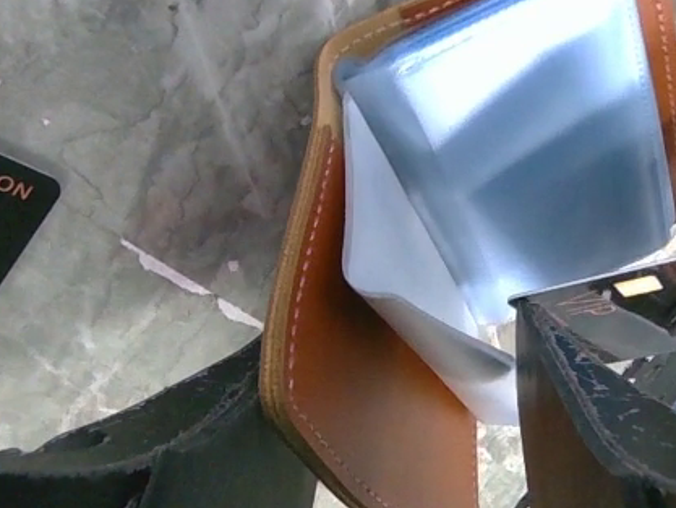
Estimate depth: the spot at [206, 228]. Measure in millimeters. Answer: 155
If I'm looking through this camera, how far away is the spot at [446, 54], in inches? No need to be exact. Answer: 6
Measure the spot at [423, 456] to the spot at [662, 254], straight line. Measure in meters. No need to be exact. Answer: 0.16
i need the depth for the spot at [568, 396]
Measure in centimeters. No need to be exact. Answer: 9
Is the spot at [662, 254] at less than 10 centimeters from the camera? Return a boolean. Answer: false
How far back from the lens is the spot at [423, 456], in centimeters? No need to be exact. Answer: 15
